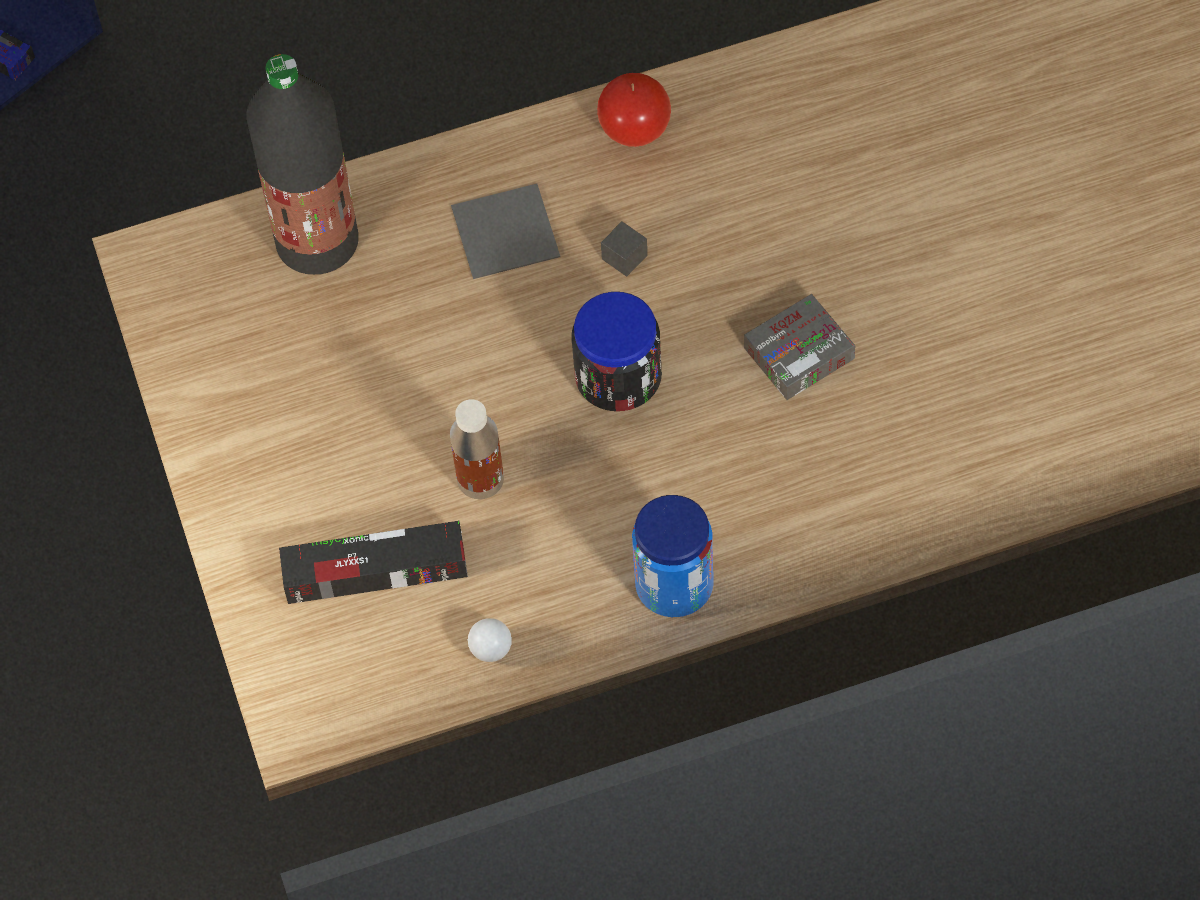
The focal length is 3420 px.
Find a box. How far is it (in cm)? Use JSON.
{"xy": [373, 562], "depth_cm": 336.0}
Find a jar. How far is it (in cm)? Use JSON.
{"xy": [616, 351], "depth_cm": 339.2}
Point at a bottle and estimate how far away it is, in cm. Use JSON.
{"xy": [476, 451], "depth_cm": 334.9}
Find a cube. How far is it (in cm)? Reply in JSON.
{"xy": [624, 248], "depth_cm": 353.0}
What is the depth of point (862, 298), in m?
3.529
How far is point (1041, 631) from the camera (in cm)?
311.9
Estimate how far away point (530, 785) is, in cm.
407.0
